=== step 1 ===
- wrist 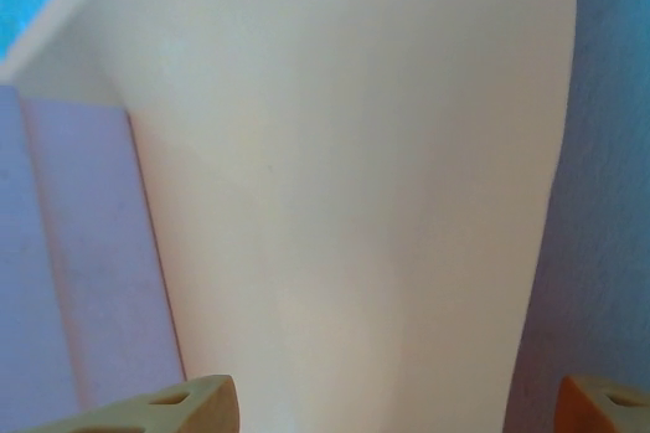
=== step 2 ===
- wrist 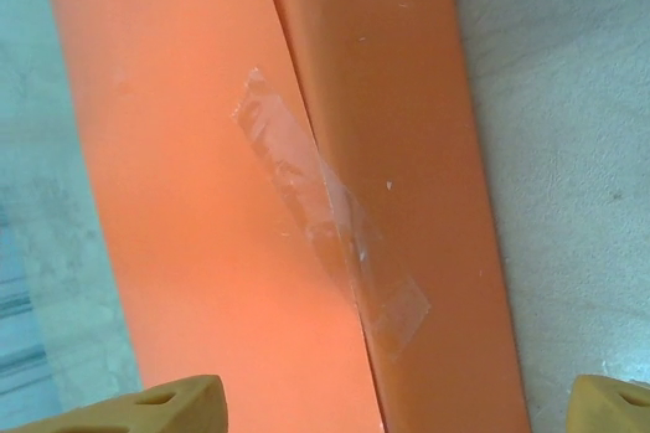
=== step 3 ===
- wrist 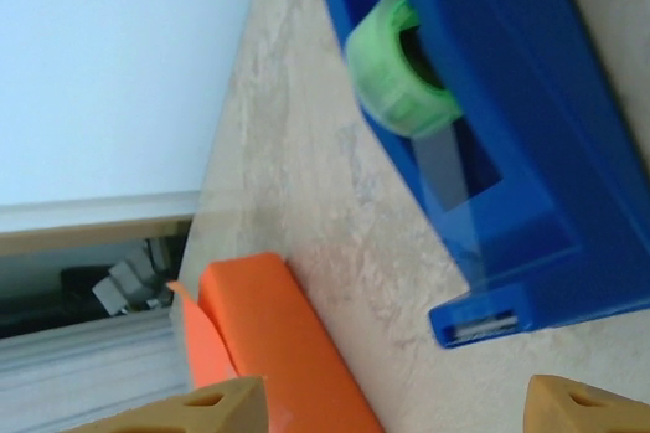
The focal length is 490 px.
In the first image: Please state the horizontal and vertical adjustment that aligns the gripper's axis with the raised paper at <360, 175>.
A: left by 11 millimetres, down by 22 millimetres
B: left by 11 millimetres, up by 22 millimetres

B

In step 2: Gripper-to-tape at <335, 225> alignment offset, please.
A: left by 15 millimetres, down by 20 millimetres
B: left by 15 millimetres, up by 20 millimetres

B

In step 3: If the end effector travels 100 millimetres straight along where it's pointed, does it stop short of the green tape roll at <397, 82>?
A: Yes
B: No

B

